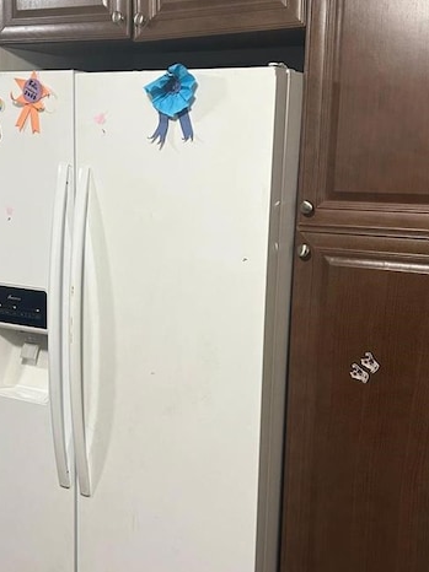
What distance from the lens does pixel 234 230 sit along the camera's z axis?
1926mm

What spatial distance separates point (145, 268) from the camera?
2.03m

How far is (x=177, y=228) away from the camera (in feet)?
6.52

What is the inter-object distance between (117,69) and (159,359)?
112 cm

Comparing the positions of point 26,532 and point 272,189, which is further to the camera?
point 26,532

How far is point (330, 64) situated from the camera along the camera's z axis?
194 cm

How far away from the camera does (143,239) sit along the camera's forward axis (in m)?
2.03

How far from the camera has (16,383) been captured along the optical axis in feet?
7.69

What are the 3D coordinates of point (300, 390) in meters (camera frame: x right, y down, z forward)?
(0.22, 0.27, 2.08)

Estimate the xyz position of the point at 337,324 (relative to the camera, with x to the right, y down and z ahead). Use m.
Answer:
(0.30, 0.10, 2.02)

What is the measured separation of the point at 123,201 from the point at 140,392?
0.51 m

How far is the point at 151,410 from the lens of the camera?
6.86ft

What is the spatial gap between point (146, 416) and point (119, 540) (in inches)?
15.0

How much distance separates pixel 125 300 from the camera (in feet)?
6.80

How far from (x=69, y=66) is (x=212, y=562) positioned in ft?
5.59

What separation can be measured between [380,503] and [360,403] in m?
0.26

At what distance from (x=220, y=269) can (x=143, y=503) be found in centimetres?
69

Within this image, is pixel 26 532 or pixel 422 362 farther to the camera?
pixel 26 532

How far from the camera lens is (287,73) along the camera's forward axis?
6.17 ft

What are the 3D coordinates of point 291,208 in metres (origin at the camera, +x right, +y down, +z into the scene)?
(0.19, -0.20, 2.02)
